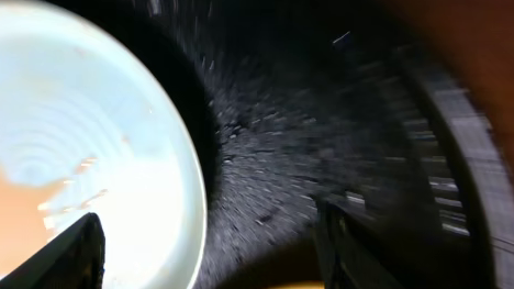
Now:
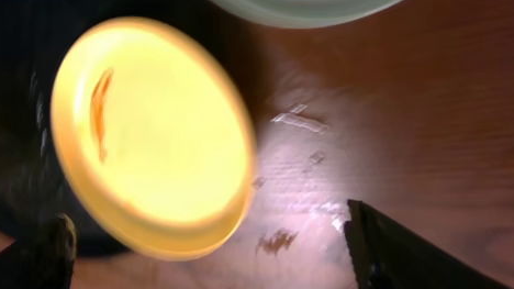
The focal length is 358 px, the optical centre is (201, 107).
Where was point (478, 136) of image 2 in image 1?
out of view
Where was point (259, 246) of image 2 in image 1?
out of view
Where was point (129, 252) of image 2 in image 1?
out of view
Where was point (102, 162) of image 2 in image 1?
out of view
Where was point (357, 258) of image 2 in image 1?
on the gripper
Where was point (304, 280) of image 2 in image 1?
out of view
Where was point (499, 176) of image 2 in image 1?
out of view
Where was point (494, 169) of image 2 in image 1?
out of view
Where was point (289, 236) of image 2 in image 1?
out of view
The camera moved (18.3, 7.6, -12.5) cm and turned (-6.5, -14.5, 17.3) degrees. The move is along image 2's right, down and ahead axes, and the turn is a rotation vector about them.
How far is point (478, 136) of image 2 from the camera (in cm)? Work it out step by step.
In image 1: out of view, so can't triangulate
Depth by eye ~ 22.7 cm
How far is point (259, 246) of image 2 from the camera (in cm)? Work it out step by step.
In image 1: out of view, so can't triangulate
Depth by eye ~ 31.0 cm
